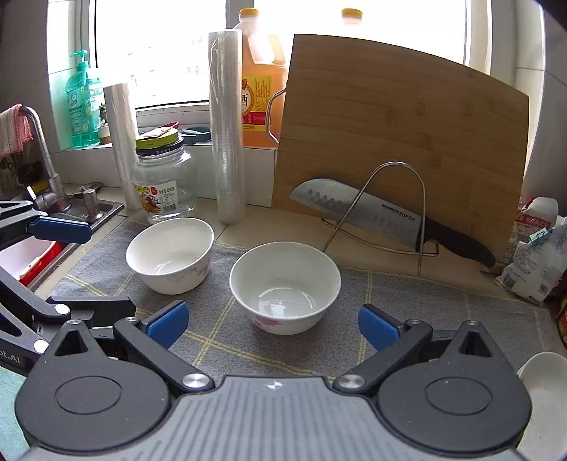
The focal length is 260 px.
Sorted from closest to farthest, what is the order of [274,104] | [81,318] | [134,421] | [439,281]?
[134,421], [81,318], [439,281], [274,104]

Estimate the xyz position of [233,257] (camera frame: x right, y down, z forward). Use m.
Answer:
(-0.055, 0.019, 0.348)

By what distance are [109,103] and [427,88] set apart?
0.489m

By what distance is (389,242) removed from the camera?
0.329 m

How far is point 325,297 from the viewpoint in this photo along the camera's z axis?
26.5 centimetres

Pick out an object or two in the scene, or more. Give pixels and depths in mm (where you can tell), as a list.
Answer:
- grey mat (408, 294): 298 mm
- wire rack (397, 209)
- knife (372, 213): 309 mm
- cutting board (400, 142): 280 mm
- flowered bowl (285, 287): 306 mm
- white dish (542, 387)

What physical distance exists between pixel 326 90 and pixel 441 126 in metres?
0.153

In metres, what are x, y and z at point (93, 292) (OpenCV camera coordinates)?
(-0.246, 0.066, 0.291)

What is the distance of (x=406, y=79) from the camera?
25.1cm

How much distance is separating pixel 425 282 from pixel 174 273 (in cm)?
31.1

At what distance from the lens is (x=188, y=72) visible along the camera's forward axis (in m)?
0.499

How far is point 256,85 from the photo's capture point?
35.3 cm

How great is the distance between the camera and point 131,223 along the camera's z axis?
423 mm

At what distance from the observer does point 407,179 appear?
0.288 meters

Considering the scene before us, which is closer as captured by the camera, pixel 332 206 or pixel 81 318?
pixel 81 318

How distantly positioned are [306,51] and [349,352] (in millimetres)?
364

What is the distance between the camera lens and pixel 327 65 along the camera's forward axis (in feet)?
0.903

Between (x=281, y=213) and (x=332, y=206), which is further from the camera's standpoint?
(x=281, y=213)
